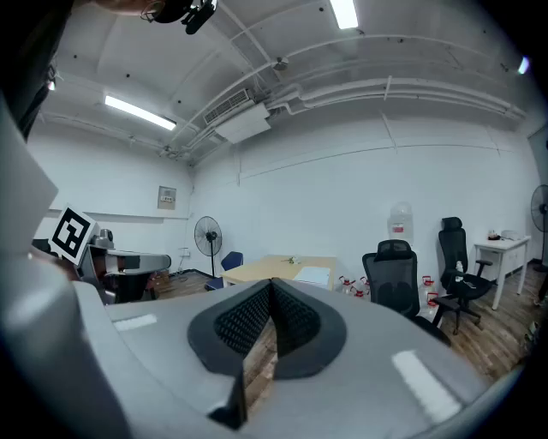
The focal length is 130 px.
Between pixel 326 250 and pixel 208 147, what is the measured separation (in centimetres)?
343.6

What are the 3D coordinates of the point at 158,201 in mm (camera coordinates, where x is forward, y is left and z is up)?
(2576, 2760, 365)

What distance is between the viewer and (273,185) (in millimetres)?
2067

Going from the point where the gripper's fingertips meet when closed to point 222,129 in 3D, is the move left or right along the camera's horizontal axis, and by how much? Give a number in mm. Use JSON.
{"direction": "left", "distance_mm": 825}

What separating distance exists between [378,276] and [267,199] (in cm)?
176.2

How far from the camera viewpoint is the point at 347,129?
155.0cm

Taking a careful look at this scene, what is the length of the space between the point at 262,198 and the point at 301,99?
1.550m

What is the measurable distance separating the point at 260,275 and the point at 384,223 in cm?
153.3

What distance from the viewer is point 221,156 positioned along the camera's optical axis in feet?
9.291

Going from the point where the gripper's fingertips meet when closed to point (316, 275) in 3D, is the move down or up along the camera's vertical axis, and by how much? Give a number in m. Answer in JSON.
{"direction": "down", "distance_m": 0.389}

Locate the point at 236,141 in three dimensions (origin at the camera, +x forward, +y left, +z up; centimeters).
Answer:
(221.3, 66.1, 141.7)

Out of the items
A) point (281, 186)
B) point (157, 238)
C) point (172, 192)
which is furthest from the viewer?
point (172, 192)

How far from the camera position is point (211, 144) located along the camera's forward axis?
2.773 metres

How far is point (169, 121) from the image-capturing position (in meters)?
1.444

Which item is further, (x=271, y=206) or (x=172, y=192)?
(x=172, y=192)

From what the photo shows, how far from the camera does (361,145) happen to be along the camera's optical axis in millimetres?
1446

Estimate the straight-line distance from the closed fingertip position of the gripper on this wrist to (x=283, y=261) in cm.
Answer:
151.2

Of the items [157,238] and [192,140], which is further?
[157,238]

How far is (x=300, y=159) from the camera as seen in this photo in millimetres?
1873

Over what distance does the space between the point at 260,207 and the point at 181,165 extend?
9.195 feet

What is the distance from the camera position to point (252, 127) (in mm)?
1889

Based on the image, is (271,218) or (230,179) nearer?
(271,218)

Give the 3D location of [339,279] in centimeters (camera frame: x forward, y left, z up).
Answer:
(143.2, -85.2, -79.4)

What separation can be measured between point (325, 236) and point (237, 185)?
1.830 metres

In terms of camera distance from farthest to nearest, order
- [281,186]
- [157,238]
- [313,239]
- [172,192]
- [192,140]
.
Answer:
[172,192] > [157,238] > [192,140] > [281,186] > [313,239]

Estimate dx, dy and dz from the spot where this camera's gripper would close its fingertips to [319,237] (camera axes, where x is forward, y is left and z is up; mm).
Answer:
(1549, -646, -227)

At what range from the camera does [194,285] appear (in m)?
2.323
